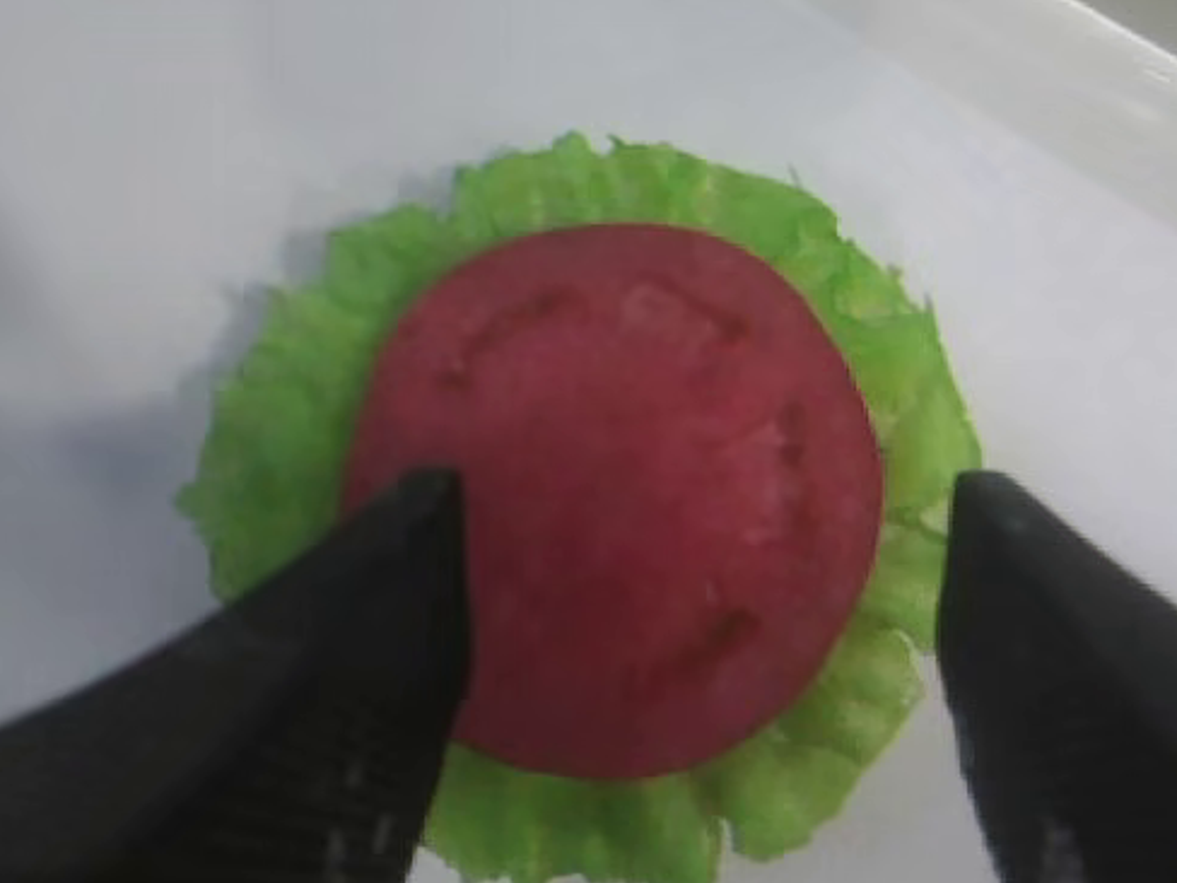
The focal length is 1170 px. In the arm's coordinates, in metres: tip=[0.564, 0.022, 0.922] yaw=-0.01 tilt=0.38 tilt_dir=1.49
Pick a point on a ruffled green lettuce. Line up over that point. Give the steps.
Ruffled green lettuce: at (510, 823)
Going straight down, the gripper lands at: (699, 502)
Gap right in the picture ≈ -0.028 m
Gap up in the picture ≈ -0.054 m
Picture right, in the arm's axes = (cos(yaw), sin(yaw)) = (cos(-0.01), sin(-0.01)) = (1.000, -0.010)
Picture up, in the arm's axes = (-sin(yaw), cos(yaw)) = (0.010, 1.000)
Move = gap right × picture right + gap up × picture up = -0.028 × (1.000, -0.010) + (-0.054) × (0.010, 1.000) = (-0.029, -0.054) m
Target = tip + move = (0.564, 0.022) + (-0.029, -0.054) = (0.535, -0.032) m
Length of the move = √((-0.029)² + (-0.054)²) = 0.061 m
Already lined up (within 0.02 m)? 0.061 ≥ 0.02, so no
